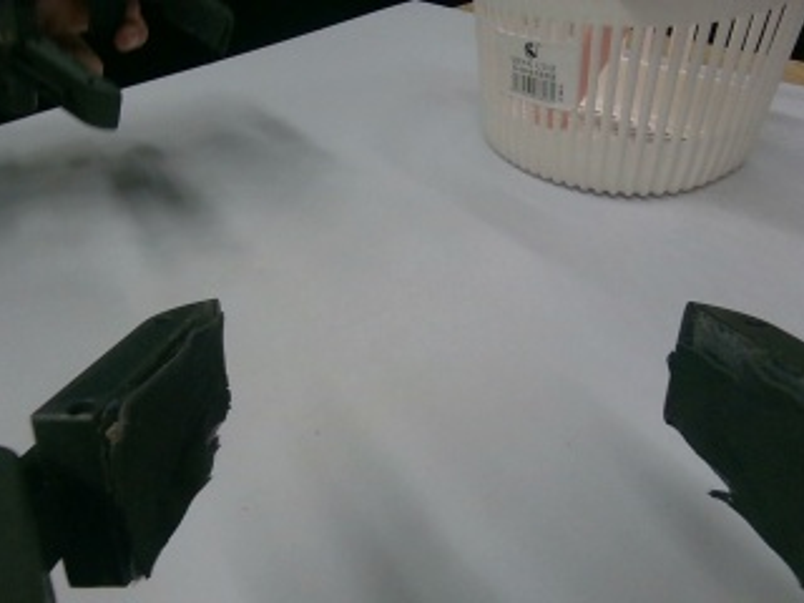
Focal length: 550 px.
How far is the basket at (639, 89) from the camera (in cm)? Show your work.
Real span ≈ 13.9 cm
Edge pixels: (481, 97), (772, 97)
Span in pixels = 772 - 481 = 291 px
Distance = focal length * real span / span in pixels = 550 * 13.9 / 291 = 26.3 cm
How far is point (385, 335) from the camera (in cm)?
22.2
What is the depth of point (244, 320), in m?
0.240
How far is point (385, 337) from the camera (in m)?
0.221
